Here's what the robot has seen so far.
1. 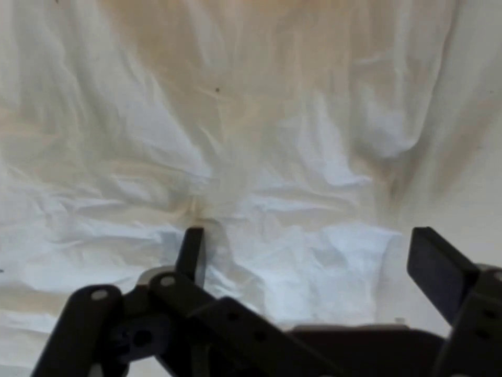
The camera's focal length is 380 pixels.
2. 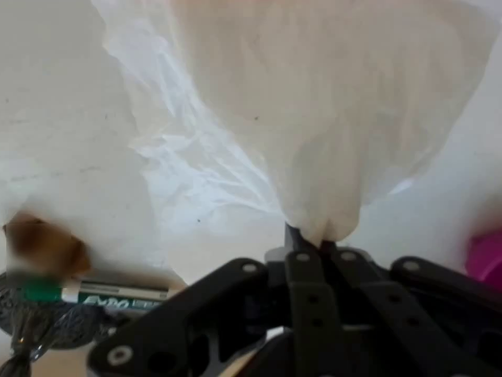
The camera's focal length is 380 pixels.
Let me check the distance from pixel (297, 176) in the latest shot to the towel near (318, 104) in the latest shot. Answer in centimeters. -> 3.4
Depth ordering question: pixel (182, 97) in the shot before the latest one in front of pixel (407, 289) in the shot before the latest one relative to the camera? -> yes
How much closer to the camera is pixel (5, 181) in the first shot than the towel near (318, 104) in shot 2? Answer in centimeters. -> 2.9
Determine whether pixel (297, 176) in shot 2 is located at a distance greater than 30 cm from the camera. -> no
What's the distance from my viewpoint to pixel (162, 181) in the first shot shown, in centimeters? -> 14.8
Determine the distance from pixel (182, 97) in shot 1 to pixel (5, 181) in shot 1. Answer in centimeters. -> 7.1
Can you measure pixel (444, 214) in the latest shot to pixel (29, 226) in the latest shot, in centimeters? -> 29.8
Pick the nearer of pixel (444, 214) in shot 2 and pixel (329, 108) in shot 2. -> pixel (329, 108) in shot 2
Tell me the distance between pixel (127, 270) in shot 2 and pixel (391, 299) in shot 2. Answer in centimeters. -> 24.3
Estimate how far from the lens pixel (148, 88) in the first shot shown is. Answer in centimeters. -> 13.6
